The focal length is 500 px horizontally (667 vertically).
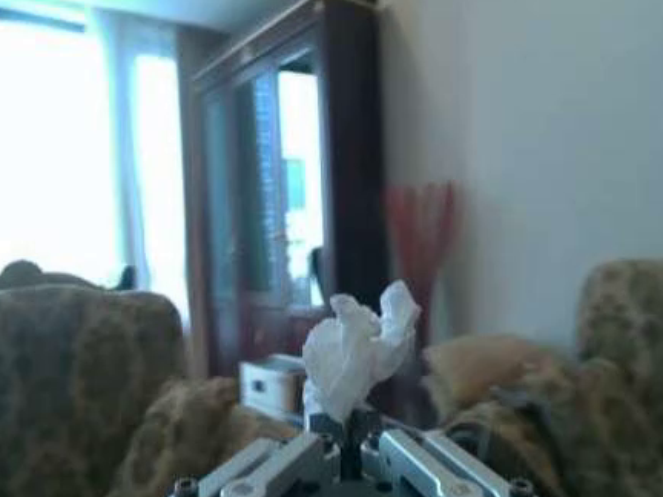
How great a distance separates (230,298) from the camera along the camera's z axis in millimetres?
3494

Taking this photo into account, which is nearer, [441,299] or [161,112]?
[441,299]

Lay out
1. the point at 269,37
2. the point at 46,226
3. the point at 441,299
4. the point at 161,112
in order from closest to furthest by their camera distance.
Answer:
the point at 441,299
the point at 269,37
the point at 46,226
the point at 161,112

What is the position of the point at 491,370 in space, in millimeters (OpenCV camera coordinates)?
(585, 335, 1845)

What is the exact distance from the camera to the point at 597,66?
199.5 centimetres

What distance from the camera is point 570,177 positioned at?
81.96 inches

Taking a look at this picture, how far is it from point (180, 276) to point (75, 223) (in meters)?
0.80

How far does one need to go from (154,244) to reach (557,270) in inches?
110.89

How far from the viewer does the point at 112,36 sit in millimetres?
3581

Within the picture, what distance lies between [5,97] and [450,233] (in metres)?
2.94

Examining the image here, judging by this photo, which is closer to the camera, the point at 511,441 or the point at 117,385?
the point at 511,441

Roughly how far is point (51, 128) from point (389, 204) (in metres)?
2.44

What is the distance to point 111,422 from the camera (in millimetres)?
1576

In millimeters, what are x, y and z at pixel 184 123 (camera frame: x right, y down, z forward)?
(-1152, -736, 3877)

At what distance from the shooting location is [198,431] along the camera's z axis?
136.2cm

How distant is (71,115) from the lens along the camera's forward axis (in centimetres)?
346.1

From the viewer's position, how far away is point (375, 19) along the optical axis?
2.84 metres

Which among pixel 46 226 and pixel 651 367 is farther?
pixel 46 226

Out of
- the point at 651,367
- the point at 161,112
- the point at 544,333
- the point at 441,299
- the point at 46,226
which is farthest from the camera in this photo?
the point at 161,112

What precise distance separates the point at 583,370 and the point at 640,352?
0.827ft

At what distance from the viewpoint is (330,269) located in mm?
2615

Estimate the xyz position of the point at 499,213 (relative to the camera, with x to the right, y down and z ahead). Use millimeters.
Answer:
(769, -119, 2328)

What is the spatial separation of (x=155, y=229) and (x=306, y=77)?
167.8 cm
